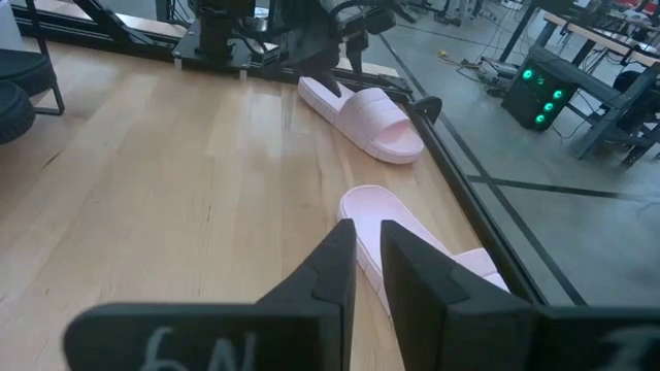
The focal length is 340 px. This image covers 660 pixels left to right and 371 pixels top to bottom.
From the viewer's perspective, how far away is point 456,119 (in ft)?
9.883

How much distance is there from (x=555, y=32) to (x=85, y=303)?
14.522 ft

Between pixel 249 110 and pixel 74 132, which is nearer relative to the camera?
pixel 74 132

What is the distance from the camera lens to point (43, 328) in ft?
0.758

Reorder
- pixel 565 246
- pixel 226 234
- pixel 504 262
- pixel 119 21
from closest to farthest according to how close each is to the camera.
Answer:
pixel 226 234
pixel 504 262
pixel 119 21
pixel 565 246

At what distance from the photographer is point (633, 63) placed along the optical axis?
2.917m

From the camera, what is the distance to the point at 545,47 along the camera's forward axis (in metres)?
3.510

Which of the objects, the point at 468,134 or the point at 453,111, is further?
the point at 453,111

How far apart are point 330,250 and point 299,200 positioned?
312mm

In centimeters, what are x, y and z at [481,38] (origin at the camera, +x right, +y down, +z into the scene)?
(217.1, -211.6, 477.1)

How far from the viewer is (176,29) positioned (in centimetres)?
64.6

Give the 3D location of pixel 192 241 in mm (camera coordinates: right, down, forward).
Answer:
(-128, 51, 313)

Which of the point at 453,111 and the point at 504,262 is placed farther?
the point at 453,111

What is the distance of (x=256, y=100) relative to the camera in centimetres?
54.5

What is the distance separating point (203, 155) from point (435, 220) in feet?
0.979

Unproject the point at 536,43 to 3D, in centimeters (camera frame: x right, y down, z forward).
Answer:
(217.2, -149.5, 348.4)

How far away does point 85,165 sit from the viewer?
13.85 inches

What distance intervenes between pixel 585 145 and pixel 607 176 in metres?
0.357

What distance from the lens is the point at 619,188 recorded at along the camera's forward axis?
2.717m

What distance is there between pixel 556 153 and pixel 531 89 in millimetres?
711

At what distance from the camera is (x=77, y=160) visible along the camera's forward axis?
35.6 cm

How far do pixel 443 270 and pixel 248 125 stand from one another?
17.73 inches

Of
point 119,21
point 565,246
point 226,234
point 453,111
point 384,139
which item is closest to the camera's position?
point 226,234
